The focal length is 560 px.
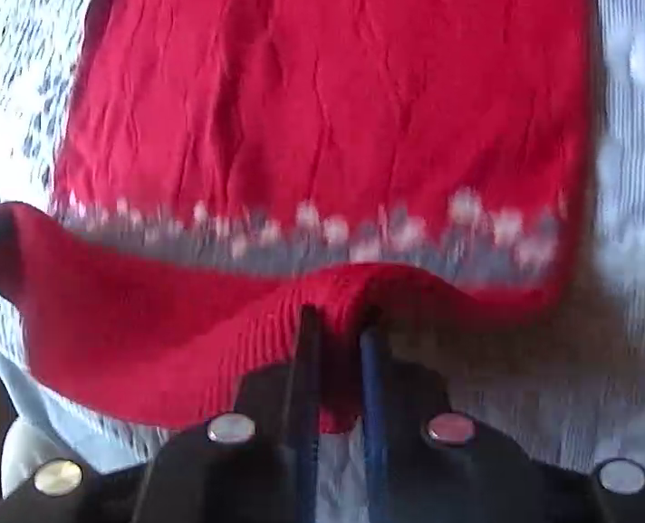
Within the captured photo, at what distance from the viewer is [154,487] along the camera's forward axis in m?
0.068

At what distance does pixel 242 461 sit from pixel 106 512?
2.2cm

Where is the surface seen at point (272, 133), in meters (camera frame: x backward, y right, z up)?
(-0.282, -0.026, 0.066)

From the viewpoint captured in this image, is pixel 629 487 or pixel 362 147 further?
pixel 362 147

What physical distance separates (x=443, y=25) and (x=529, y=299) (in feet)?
0.404

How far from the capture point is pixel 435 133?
216 mm

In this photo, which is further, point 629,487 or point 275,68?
point 275,68

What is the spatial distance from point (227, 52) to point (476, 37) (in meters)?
0.167

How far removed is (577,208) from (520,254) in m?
0.026

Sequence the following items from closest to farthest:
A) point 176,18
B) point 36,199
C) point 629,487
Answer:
point 629,487
point 176,18
point 36,199

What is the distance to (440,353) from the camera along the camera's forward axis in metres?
0.203

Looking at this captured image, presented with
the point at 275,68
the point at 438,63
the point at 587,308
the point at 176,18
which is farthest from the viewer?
the point at 176,18

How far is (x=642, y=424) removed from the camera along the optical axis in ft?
0.509

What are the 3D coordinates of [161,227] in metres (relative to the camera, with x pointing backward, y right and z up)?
(-0.331, -0.098, 0.019)

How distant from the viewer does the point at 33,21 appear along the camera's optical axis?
1.884 ft

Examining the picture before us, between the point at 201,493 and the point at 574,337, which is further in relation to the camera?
the point at 574,337

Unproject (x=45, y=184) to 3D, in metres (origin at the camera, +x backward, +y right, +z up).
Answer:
(-0.456, -0.250, 0.064)

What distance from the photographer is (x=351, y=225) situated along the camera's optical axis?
0.240 metres

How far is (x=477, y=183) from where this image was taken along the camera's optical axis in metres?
0.203

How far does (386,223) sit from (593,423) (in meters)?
0.114

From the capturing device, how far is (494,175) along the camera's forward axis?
0.199m

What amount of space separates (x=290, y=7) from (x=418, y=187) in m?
0.146

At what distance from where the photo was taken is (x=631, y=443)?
158 mm
